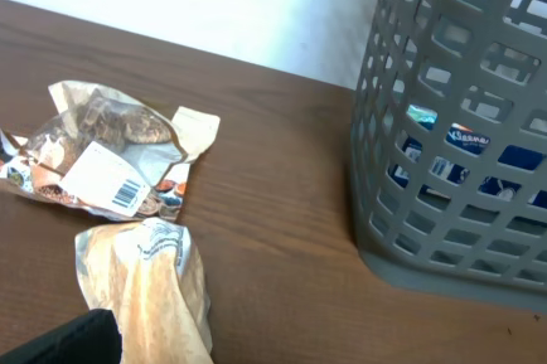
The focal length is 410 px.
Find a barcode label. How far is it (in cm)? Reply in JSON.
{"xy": [101, 180], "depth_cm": 27.2}
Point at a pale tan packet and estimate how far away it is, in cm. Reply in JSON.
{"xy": [140, 266], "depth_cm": 21.5}
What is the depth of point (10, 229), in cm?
26.9
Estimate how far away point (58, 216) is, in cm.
28.9
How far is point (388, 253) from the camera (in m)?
0.30
